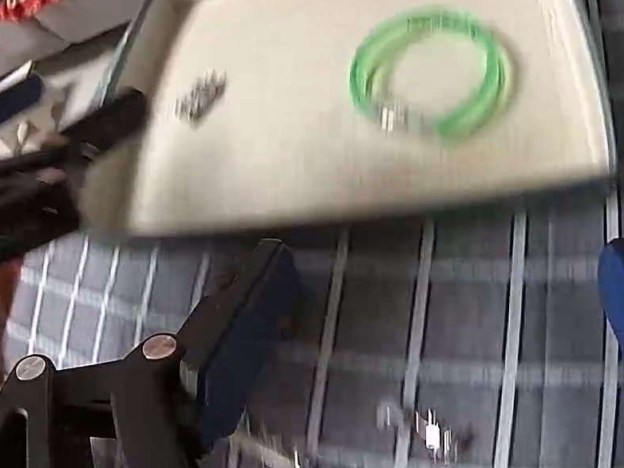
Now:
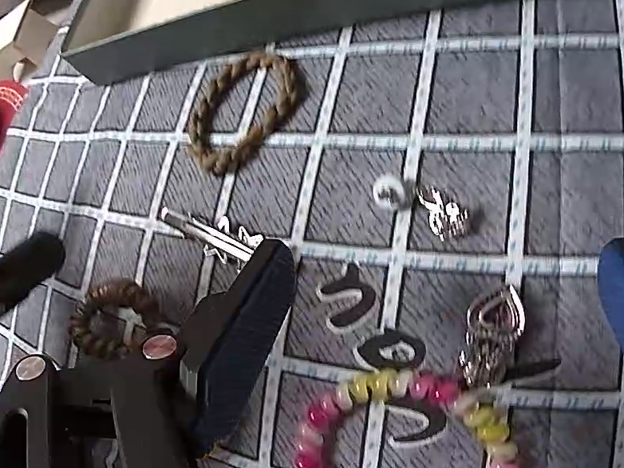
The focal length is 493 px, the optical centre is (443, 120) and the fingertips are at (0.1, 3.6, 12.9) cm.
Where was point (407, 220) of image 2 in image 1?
[407, 437]
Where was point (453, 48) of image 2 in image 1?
[446, 273]
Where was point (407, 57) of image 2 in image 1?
[402, 281]
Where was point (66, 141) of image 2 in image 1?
[81, 301]
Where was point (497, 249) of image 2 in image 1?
[485, 465]
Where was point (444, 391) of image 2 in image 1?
out of view
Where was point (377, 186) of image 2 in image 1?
[379, 410]
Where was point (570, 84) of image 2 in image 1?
[556, 315]
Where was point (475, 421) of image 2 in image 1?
out of view
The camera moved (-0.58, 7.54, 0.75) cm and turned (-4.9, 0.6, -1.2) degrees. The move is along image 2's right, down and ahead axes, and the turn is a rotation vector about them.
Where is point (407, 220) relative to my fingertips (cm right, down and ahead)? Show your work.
Match in image 1: (407, 437)
Lens distortion: too large to triangulate
Depth: about 16.7 cm
Right of the camera = (x - centre x) * depth / focal length = (407 - 443) * 16.7 / 493 = -1.2 cm
Down from the camera = (y - centre y) * depth / focal length = (220 - 120) * 16.7 / 493 = 3.4 cm
From the fingertips = (right, down, depth) - fingertips = (-1.2, 3.4, 16.7) - (0.1, 3.6, 12.9) = (-1.3, -0.2, 3.8) cm
Between the fingers? no
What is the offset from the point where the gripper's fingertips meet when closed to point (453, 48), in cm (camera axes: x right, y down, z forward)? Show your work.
Match in image 1: (446, 273)
Lens distortion: small
Without the rotation = (446, 273) rotated by (4.9, -0.6, 1.2) degrees = (438, 228)
Disparity in y = 228 - 48 = 180 px
Pixels from centre = 228 - 120 = 108 px
Depth = (focal length * move down - pixels from centre * move ahead) / disparity = (493 * 7.54 - 108 * 0.75) / 180 = (3717.22 - 81) / 180 = 3636.22 / 180 = 20.2 cm
Right of the camera = (x - centre x) * depth / focal length = (453 - 443) * 20.2 / 493 = 0.4 cm
Down from the camera = (y - centre y) * depth / focal length = (48 - 120) * 20.2 / 493 = -3.0 cm
From the fingertips = (right, down, depth) - fingertips = (0.4, -3.0, 20.2) - (0.1, 3.6, 12.9) = (0.3, -6.6, 7.3) cm
Between the fingers? no
